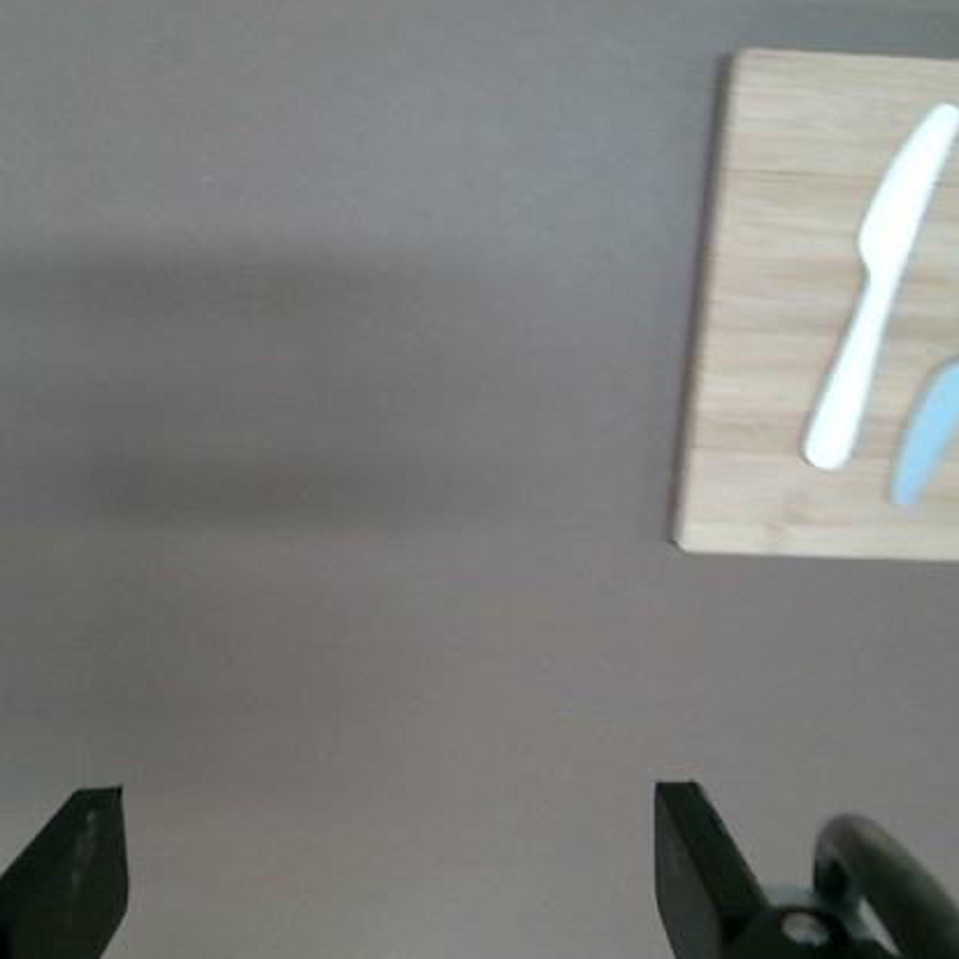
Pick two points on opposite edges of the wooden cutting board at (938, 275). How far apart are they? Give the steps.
Actual span: about 24.2 cm
Edges: (928, 561), (946, 60)
Apparent span = sqrt((946 - 928)^2 + (561 - 60)^2) = 501 px
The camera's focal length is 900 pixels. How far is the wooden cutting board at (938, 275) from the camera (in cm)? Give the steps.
Depth = focal length * actual span / apparent span = 900 * 24.2 / 501 = 43.5 cm
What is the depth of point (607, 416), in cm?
44.9
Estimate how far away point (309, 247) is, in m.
0.421
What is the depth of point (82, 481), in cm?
44.6
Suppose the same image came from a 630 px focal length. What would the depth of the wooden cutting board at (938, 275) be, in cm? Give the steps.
Depth = focal length * actual span / apparent span = 630 * 24.2 / 501 = 30.4 cm
